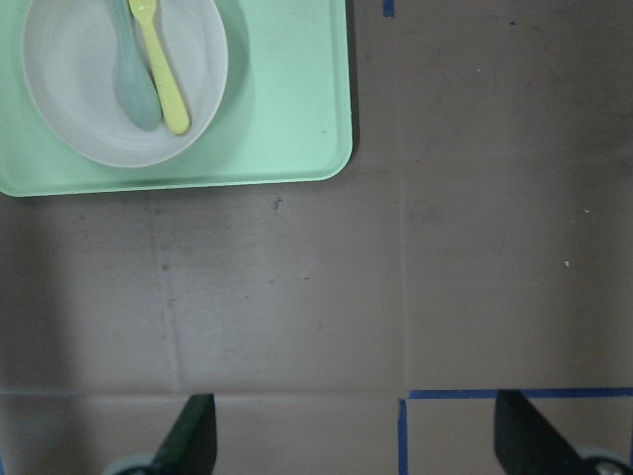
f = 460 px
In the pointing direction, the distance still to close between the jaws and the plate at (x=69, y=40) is 11.7 inches.
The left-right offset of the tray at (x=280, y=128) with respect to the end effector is 2.0 inches to the left.
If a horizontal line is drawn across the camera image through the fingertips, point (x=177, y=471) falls below it.
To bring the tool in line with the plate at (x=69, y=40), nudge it left.
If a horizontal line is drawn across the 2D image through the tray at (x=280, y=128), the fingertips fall below it.
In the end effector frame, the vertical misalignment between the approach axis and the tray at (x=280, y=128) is 5.3 inches up.
